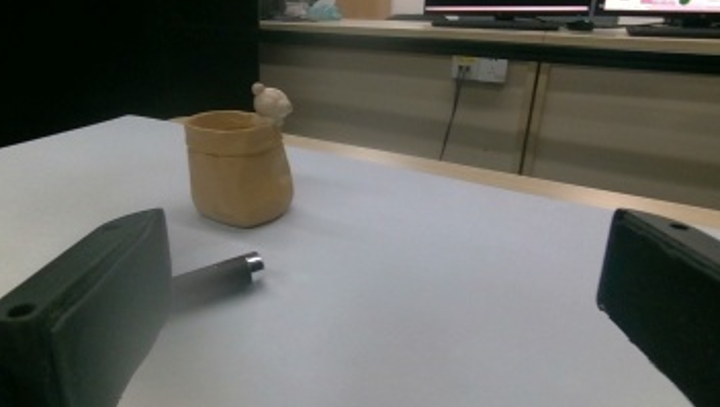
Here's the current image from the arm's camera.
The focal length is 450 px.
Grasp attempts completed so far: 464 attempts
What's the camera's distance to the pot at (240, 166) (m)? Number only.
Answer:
0.33
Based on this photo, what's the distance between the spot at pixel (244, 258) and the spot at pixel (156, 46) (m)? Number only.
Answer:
1.07
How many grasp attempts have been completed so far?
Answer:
464 attempts
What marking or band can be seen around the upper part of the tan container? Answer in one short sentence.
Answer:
It has a folded-looking band around its rim.
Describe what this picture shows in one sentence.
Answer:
Two dark gripper fingers frame a pale tabletop holding a tan container with a small figure on its rim and a dark rod-like object with a shiny tip, with a desk and screens behind.
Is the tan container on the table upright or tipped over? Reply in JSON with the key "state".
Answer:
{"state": "upright"}
